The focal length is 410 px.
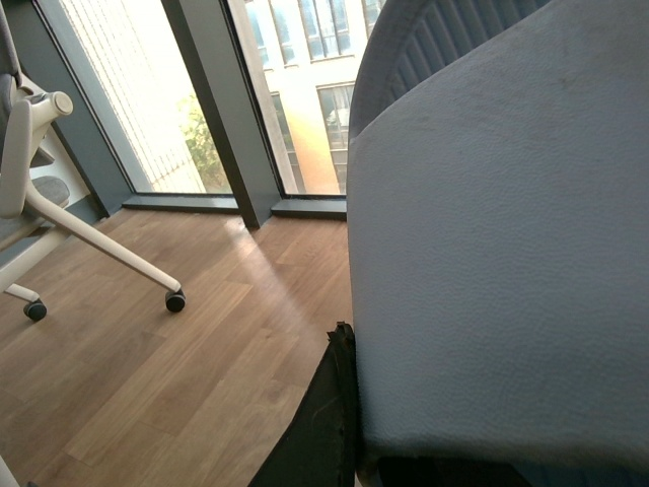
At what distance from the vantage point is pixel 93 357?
103.3 cm

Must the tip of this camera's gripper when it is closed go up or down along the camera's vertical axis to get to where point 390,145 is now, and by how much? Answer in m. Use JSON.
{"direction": "up", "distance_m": 0.042}

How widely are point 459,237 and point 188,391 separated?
905 millimetres

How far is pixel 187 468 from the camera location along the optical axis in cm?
71.6

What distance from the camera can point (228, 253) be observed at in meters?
1.352

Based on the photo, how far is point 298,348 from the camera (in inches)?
34.84

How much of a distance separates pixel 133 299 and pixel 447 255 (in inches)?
52.19

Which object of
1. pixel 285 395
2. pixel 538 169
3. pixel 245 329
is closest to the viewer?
pixel 538 169

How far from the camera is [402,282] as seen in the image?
0.071m

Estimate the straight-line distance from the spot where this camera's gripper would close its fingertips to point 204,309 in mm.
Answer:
1054

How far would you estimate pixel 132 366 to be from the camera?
38.04 inches

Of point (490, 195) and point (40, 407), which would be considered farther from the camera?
point (40, 407)

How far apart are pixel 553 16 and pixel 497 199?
0.033 m

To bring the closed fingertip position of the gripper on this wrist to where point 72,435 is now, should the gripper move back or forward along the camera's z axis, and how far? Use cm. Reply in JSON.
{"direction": "forward", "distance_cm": 74.1}

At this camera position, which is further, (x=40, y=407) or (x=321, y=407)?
(x=40, y=407)

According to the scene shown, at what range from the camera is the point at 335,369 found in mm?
73

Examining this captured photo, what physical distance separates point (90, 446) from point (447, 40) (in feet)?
3.223

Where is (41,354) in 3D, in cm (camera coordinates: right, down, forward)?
(-77.6, 29.0, 110.0)

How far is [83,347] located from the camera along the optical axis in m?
1.081

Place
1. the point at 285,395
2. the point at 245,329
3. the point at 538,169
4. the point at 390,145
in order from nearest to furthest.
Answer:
the point at 538,169, the point at 390,145, the point at 285,395, the point at 245,329

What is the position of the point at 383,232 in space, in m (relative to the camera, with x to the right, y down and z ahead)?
(0.012, -0.003, 0.077)

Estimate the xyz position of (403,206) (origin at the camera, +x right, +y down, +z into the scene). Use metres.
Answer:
(0.015, -0.008, 0.074)

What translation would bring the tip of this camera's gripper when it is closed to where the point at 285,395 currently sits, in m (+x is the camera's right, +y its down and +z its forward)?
(-0.082, 0.263, 0.685)

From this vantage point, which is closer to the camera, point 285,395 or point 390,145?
point 390,145

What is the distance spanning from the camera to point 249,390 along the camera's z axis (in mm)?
820

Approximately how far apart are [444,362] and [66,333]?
1356 mm
